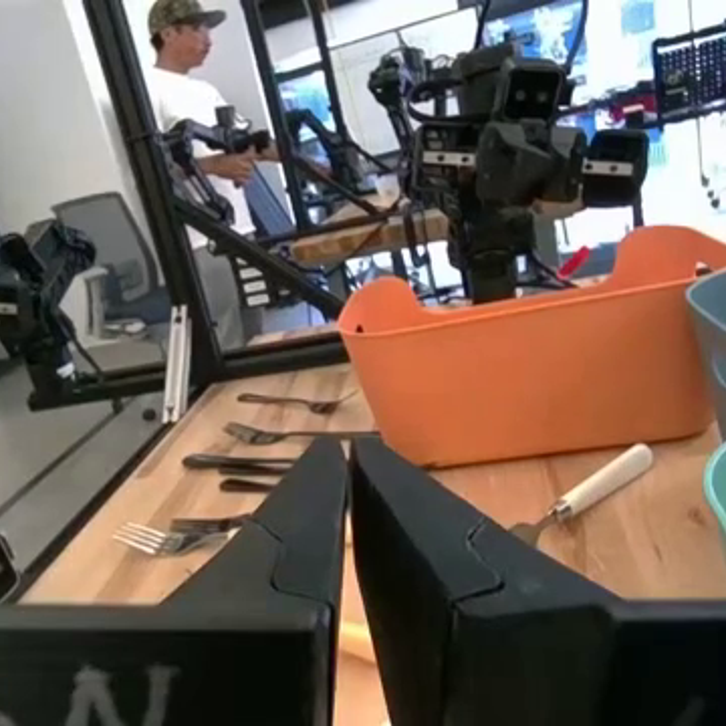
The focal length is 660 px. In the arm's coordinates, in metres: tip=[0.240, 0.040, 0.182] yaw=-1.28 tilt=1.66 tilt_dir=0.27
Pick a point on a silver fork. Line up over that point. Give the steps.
Silver fork: pixel (158, 543)
Going straight down, the gripper lands: below the picture
Gap right in the picture ≈ -0.162 m
Gap up in the picture ≈ 0.333 m
Picture right, in the arm's axes = (cos(yaw), sin(yaw)) = (cos(-1.28), sin(-1.28)) = (0.287, -0.958)
Picture up, in the arm's axes = (-sin(yaw), cos(yaw)) = (0.958, 0.287)
Move = gap right × picture right + gap up × picture up = -0.162 × (0.287, -0.958) + 0.333 × (0.958, 0.287) = (0.273, 0.251) m
Goal = tip + move = (0.240, 0.040) + (0.273, 0.251) = (0.513, 0.291) m
Length of the move = √(0.273² + 0.251²) = 0.371 m
Already lined up (within 0.02 m)? 0.371 ≥ 0.02, so no
